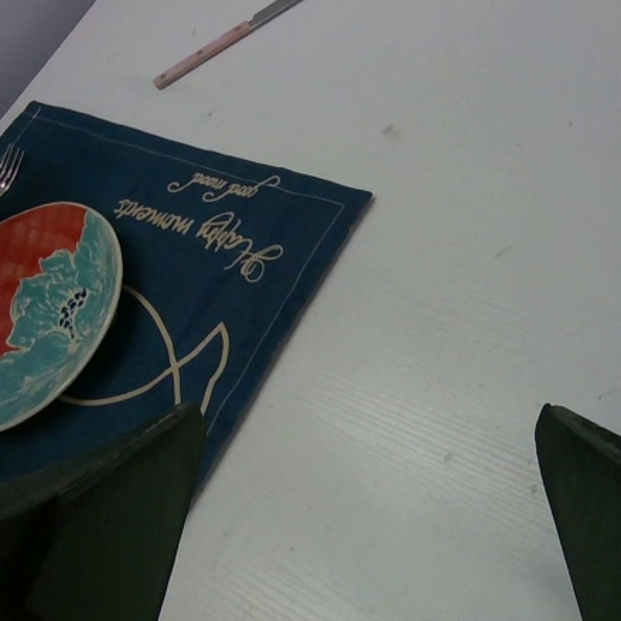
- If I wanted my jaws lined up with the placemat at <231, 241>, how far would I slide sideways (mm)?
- 112 millimeters to the left
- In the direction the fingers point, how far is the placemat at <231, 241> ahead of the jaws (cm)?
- 27.6 centimeters
